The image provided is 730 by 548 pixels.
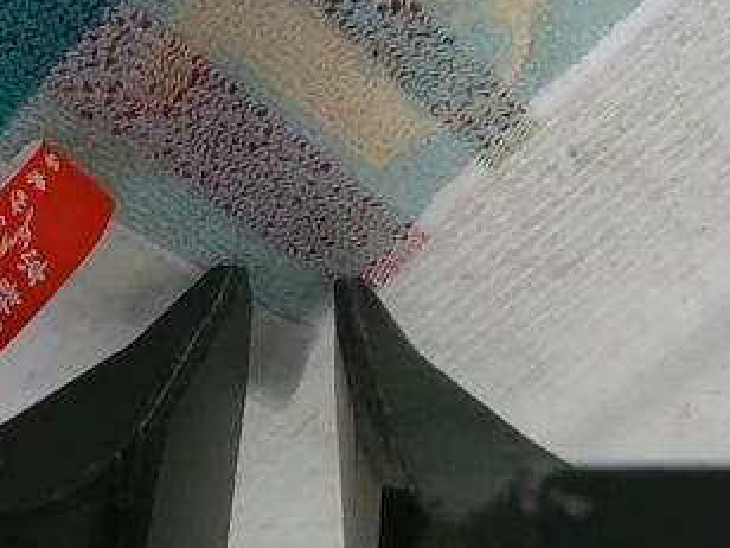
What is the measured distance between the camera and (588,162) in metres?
0.16

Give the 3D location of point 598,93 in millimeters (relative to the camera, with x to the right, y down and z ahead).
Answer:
(38, -29, 151)

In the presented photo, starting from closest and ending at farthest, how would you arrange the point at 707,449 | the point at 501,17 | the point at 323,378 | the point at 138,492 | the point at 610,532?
the point at 610,532 < the point at 138,492 < the point at 501,17 < the point at 323,378 < the point at 707,449

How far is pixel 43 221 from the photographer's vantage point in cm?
11.6

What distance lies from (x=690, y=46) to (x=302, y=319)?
78 millimetres

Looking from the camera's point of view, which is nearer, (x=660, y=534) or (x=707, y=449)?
(x=660, y=534)

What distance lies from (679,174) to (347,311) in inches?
2.89

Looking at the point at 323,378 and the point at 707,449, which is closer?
the point at 323,378

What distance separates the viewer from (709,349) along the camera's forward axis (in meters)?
0.20

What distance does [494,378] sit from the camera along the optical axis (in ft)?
0.60

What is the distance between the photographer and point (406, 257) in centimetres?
15.9

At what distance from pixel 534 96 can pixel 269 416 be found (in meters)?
0.07

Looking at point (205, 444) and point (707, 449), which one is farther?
point (707, 449)

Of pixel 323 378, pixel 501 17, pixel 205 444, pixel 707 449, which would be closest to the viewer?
pixel 205 444

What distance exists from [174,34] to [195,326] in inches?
1.58

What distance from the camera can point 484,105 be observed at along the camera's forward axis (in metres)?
0.15

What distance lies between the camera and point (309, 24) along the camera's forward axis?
0.423 ft

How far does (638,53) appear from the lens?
5.83 inches

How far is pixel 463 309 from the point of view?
170mm

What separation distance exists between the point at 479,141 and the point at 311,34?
3.5 centimetres

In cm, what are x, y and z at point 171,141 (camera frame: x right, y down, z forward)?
(-2.8, -1.9, 13.4)

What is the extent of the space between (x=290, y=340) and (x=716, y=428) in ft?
0.35

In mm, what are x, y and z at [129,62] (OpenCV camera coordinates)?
(-32, -29, 124)
